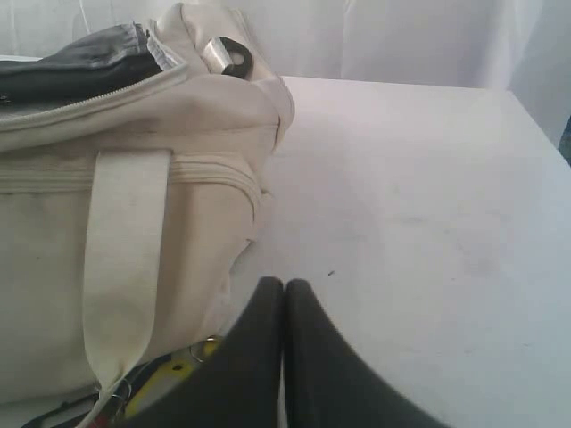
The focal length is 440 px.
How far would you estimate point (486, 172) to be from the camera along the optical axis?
19.06 inches

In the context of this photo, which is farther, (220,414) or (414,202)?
(414,202)

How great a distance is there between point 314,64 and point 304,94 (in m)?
0.153

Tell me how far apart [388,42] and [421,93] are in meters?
0.136

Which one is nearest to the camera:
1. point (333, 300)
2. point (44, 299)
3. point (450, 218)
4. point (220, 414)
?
point (220, 414)

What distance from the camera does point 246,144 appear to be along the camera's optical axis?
0.272 m

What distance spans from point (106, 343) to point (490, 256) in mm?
306

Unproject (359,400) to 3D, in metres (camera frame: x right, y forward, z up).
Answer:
(0.011, 0.066, -0.031)

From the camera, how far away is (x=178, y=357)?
270 mm

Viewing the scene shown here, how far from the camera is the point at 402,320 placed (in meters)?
0.320

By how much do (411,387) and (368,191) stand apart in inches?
8.36

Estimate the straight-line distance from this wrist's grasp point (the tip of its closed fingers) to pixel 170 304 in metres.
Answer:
0.143

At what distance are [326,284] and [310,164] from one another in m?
0.180

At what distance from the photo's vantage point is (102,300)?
0.734 feet

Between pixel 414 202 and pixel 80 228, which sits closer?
pixel 80 228

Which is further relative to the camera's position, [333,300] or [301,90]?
[301,90]

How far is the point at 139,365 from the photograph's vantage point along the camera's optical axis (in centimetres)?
25.5

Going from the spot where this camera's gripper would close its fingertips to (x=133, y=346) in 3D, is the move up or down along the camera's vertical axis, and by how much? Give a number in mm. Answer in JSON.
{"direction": "down", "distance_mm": 47}

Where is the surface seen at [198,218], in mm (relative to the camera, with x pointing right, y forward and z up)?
(-49, 248, -13)

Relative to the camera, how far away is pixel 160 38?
0.362 m

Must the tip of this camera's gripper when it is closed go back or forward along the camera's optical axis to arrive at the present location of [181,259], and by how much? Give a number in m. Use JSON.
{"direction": "forward", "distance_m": 0.126}

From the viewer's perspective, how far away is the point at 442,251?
380 mm

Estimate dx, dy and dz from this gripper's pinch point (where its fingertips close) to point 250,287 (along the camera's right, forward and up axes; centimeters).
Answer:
(-2.6, 22.1, -3.9)

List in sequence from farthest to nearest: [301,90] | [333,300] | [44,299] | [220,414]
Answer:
[301,90] > [333,300] > [44,299] > [220,414]

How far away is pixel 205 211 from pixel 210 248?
0.021 meters

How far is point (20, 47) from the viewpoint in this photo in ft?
2.708

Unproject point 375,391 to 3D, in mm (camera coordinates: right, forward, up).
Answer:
(14, 69, -31)
